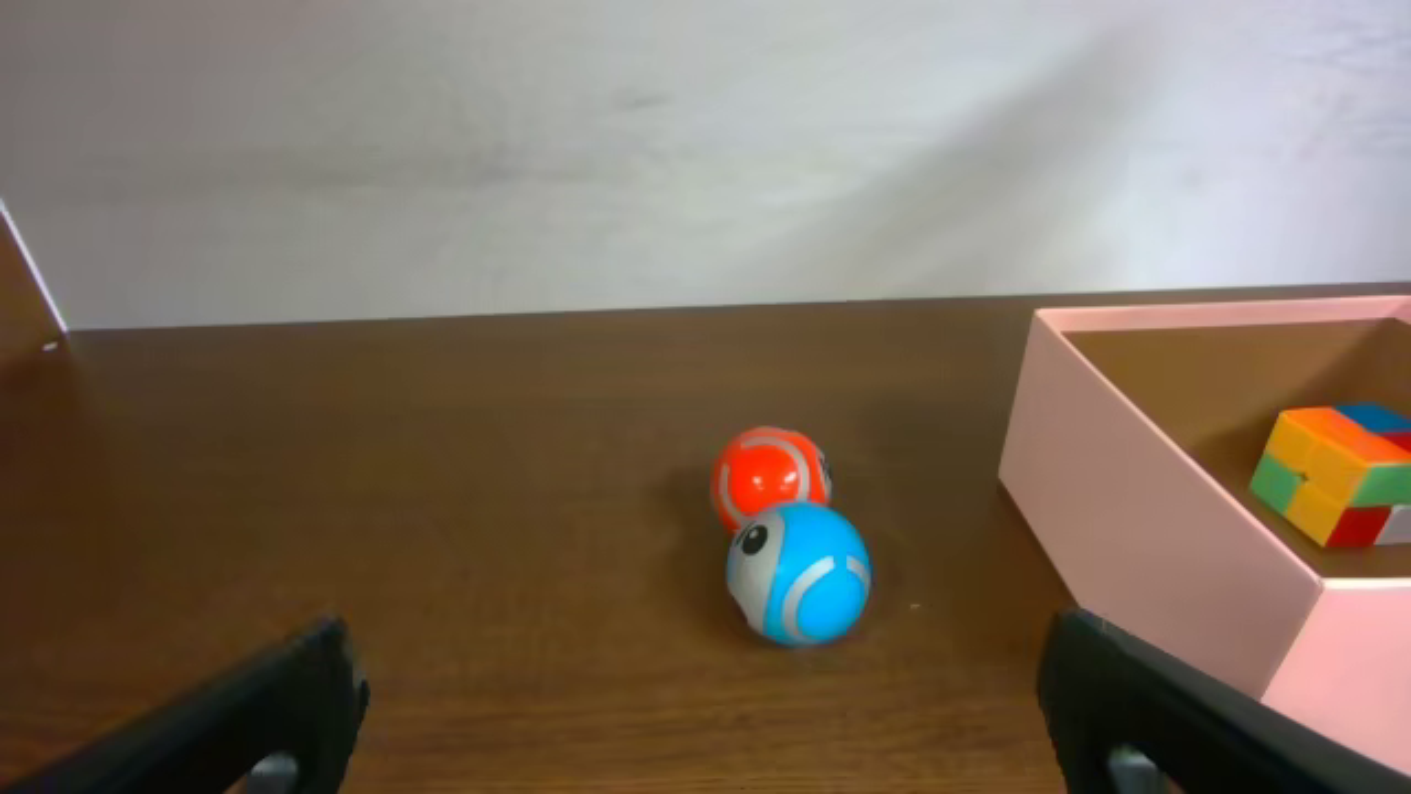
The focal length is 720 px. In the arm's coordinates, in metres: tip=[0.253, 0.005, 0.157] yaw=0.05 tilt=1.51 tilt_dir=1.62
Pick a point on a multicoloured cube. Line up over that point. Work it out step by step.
Multicoloured cube: pixel (1334, 466)
Spot straight below the gripper: below the image
Error right in the image ≈ 0.293 m
Error up in the image ≈ 0.207 m
Image right, in the arm's axes = (cos(yaw), sin(yaw)) = (cos(0.05), sin(0.05)) = (0.999, 0.050)
Image up, in the arm's axes = (-sin(yaw), cos(yaw)) = (-0.050, 0.999)
Move = error right * image right + error up * image up = 0.293 * (0.999, 0.050) + 0.207 * (-0.050, 0.999) = (0.282, 0.221) m
Goal = tip + move = (0.253, 0.005) + (0.282, 0.221) = (0.535, 0.226) m
Length of the move = sqrt(0.282^2 + 0.221^2) = 0.358 m
Already lined up (within 0.02 m)? 0.358 >= 0.02, so no
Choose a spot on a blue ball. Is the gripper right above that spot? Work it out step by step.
Blue ball: pixel (796, 565)
Spot straight below the gripper: below the image
Error right in the image ≈ 0.032 m
Error up in the image ≈ 0.142 m
Image right, in the arm's axes = (cos(yaw), sin(yaw)) = (cos(0.05), sin(0.05)) = (0.999, 0.050)
Image up, in the arm's axes = (-sin(yaw), cos(yaw)) = (-0.050, 0.999)
Move = error right * image right + error up * image up = 0.032 * (0.999, 0.050) + 0.142 * (-0.050, 0.999) = (0.025, 0.143) m
Goal = tip + move = (0.253, 0.005) + (0.025, 0.143) = (0.278, 0.148) m
Length of the move = sqrt(0.025^2 + 0.143^2) = 0.145 m
Lined up (within 0.02 m)? 0.145 >= 0.02, so no
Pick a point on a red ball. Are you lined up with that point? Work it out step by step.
Red ball: pixel (772, 473)
Spot straight below the gripper: below the image
Error right in the image ≈ 0.028 m
Error up in the image ≈ 0.203 m
Image right, in the arm's axes = (cos(yaw), sin(yaw)) = (cos(0.05), sin(0.05)) = (0.999, 0.050)
Image up, in the arm's axes = (-sin(yaw), cos(yaw)) = (-0.050, 0.999)
Move = error right * image right + error up * image up = 0.028 * (0.999, 0.050) + 0.203 * (-0.050, 0.999) = (0.018, 0.204) m
Goal = tip + move = (0.253, 0.005) + (0.018, 0.204) = (0.271, 0.209) m
Length of the move = sqrt(0.018^2 + 0.204^2) = 0.205 m
Lined up (within 0.02 m)? 0.205 >= 0.02, so no
